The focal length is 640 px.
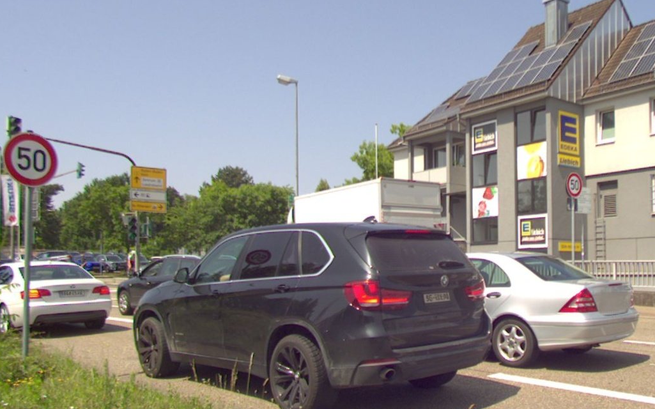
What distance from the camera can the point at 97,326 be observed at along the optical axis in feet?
43.4

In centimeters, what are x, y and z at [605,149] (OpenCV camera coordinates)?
(1178, -226, 2600)

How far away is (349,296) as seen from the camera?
5052 mm

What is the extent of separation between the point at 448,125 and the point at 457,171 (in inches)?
92.0

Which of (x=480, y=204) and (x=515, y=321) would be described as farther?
(x=480, y=204)

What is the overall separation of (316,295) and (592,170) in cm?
2415

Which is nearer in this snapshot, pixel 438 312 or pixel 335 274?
pixel 438 312

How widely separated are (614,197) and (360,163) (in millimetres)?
22716

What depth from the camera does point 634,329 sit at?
6.59 metres

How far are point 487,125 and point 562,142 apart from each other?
3809 millimetres

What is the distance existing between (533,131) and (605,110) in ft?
12.3

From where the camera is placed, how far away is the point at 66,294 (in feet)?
39.9

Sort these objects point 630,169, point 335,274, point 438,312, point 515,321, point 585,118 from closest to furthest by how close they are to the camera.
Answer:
point 438,312
point 335,274
point 515,321
point 630,169
point 585,118

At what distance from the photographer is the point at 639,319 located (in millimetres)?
6630

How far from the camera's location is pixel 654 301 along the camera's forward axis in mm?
7092

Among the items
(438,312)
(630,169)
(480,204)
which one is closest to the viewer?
(438,312)

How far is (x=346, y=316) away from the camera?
496 centimetres

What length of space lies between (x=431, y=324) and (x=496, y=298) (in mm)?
867

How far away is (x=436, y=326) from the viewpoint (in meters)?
5.01

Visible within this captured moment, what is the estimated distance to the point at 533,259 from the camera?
7.62 meters

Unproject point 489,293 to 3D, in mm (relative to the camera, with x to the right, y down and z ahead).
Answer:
(1428, 763, 5465)

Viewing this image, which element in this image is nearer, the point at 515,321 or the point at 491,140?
the point at 515,321

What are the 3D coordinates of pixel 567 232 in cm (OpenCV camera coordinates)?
(1008, 114, 2579)
